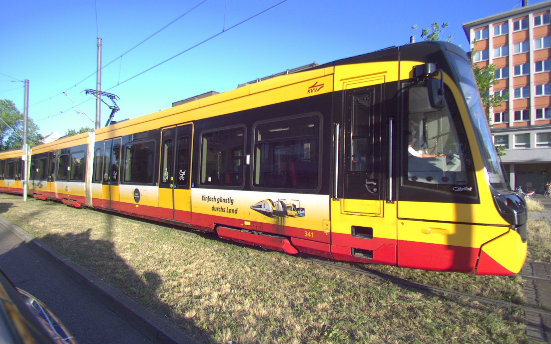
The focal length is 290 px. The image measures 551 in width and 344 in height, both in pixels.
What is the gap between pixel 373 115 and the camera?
4.04m

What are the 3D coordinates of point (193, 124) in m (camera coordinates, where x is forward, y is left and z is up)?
(6.77, 1.84, 1.07)

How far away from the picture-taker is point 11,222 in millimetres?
8168

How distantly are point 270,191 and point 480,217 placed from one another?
9.79 ft

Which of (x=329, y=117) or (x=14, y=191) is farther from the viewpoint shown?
(x=14, y=191)

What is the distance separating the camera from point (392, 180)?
12.6 feet

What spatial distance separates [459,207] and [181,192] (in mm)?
5611

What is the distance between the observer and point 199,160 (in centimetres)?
643

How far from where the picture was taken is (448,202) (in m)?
3.47

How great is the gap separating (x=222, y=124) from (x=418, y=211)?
13.3 feet

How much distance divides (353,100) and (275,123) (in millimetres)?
1459

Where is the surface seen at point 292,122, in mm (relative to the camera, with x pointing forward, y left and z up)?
(4803, -352, 794)

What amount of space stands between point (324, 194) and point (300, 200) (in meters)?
0.46

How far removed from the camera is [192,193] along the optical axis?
259 inches

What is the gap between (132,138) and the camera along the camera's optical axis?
894cm

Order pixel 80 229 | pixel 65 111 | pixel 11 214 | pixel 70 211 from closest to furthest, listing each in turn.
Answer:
pixel 80 229, pixel 11 214, pixel 70 211, pixel 65 111

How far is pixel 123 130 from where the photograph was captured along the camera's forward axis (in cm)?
930

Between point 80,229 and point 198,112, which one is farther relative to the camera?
point 80,229

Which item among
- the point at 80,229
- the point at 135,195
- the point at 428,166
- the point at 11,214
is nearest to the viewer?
the point at 428,166

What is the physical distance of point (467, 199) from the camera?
344 cm

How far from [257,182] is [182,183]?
7.89 ft

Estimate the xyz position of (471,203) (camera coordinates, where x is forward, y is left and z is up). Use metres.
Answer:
(3.36, -2.35, -0.37)
